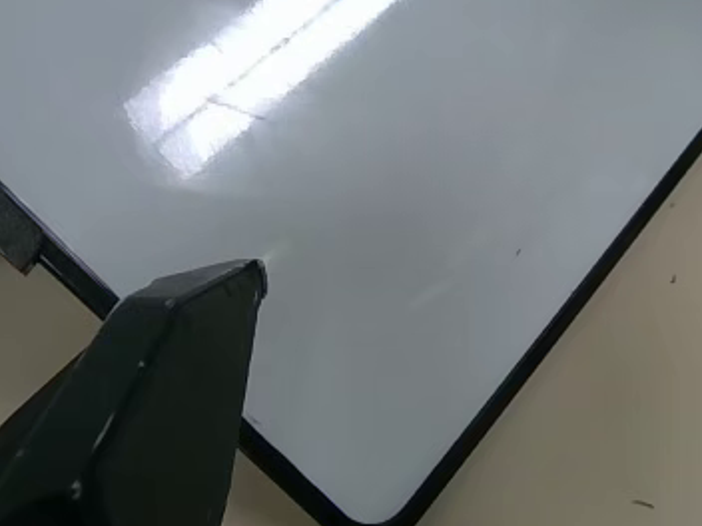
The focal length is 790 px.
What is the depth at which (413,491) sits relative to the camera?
0.177 meters

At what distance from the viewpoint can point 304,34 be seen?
7.06 inches

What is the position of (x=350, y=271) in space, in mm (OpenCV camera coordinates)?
(0, 2, 177)

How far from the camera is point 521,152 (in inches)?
7.63

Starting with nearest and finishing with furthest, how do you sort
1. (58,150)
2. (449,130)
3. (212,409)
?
(212,409) < (58,150) < (449,130)

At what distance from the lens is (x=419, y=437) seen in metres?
0.179

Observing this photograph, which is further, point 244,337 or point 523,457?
point 523,457

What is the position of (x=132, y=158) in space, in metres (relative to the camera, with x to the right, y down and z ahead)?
(-0.044, -0.021, 0.165)

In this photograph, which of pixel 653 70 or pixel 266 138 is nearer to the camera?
pixel 266 138

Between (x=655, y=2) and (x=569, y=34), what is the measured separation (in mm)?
33

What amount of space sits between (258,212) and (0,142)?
0.050 m

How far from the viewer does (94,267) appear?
16.1cm

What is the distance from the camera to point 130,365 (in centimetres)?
7.1

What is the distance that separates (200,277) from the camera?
9.6 centimetres

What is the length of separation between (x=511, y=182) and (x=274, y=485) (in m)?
0.092

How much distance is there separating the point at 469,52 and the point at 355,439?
97mm

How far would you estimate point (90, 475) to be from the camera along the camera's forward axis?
0.063 m

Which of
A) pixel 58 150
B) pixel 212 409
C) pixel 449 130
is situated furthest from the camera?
pixel 449 130

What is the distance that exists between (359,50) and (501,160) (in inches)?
1.72

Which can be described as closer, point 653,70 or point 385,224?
point 385,224

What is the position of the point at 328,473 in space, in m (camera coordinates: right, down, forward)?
(-0.004, 0.045, 0.172)

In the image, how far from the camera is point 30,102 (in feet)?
0.527

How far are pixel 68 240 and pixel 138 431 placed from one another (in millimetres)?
101
